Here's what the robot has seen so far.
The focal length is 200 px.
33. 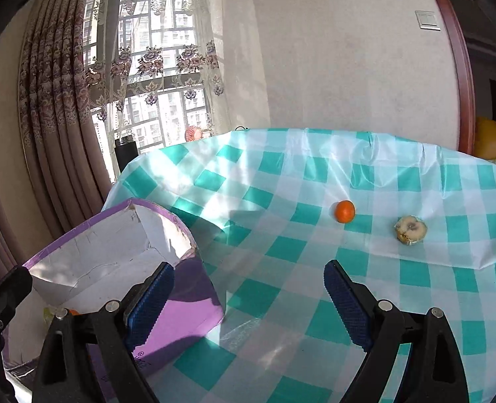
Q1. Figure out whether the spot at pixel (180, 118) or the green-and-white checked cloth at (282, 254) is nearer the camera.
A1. The green-and-white checked cloth at (282, 254).

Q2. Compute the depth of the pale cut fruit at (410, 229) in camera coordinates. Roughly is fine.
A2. About 11 in.

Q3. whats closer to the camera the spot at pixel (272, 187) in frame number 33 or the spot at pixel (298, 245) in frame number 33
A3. The spot at pixel (298, 245) in frame number 33.

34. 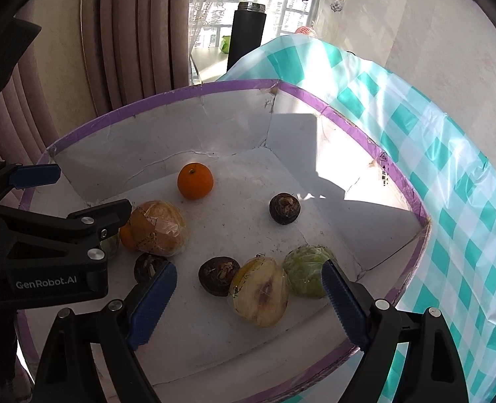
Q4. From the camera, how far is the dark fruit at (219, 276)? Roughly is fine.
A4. About 7 in.

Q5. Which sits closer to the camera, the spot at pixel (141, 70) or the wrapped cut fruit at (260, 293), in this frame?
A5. The wrapped cut fruit at (260, 293).

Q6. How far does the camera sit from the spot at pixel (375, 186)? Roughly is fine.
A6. About 7 in.

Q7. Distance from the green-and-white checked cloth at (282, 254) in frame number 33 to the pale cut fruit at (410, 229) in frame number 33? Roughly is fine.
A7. About 9 in.

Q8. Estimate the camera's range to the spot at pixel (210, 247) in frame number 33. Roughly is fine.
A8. About 15 in.

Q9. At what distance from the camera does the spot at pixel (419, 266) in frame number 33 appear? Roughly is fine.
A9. About 9 in.

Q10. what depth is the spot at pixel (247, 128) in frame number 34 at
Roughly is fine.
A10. About 11 in.

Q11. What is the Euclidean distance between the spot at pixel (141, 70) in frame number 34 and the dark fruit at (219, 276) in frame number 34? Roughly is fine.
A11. About 28 in.

